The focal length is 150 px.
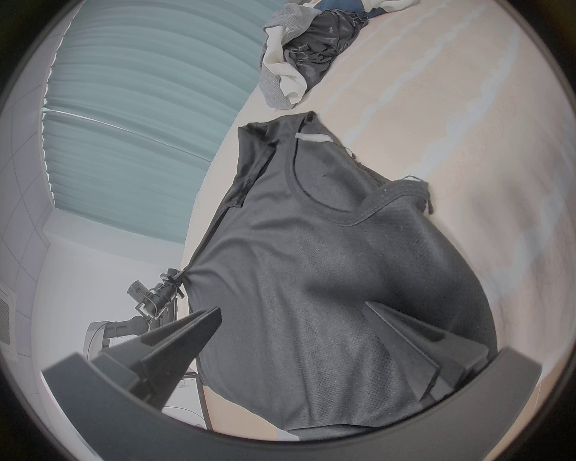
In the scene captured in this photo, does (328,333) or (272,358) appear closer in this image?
(328,333)

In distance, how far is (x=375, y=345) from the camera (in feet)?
0.229

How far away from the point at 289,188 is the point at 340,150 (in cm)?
6.9

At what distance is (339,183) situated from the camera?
118 mm

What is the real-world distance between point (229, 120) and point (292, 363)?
168.4cm

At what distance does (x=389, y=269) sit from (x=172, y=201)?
226.4 cm

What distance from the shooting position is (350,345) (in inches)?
3.20

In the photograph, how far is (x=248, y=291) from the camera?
187 millimetres

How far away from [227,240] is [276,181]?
0.490 feet

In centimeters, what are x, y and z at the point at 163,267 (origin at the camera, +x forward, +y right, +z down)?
(198.9, -193.0, 57.7)

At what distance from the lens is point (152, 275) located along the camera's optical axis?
5.995 feet

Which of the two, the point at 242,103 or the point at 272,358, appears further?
the point at 242,103

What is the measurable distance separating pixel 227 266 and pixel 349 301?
0.707 ft

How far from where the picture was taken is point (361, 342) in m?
0.077

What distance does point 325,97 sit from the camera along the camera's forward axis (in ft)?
0.568

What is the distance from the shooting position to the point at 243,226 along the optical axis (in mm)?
246

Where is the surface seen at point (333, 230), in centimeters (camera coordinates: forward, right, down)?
(11.7, 3.5, 0.0)

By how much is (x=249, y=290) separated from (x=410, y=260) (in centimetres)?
17.2

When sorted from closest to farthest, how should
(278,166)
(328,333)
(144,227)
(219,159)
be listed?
(328,333) → (278,166) → (219,159) → (144,227)

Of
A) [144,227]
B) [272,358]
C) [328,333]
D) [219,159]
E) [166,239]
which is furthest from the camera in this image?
[166,239]

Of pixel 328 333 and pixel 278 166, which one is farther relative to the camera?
pixel 278 166

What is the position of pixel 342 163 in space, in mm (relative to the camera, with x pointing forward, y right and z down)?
(119, 45, -55)

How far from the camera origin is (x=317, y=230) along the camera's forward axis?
0.129m
